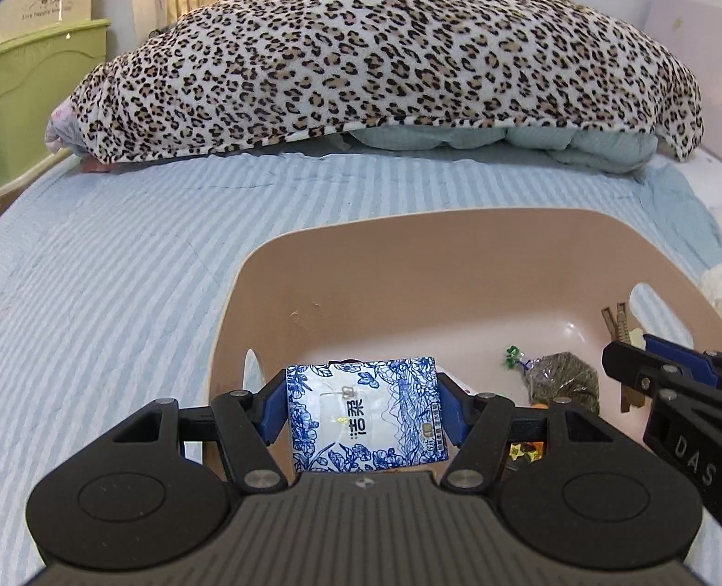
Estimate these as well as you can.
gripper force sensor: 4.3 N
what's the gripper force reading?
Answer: The gripper force reads 4.3 N.
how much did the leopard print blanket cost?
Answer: can't tell from the photo
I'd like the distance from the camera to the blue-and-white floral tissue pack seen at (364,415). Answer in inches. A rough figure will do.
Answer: Around 5 in.
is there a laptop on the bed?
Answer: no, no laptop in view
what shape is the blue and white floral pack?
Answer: It's roughly rectangular.
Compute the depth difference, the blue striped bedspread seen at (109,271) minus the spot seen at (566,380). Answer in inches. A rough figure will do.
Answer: Roughly 5 in farther from the camera.
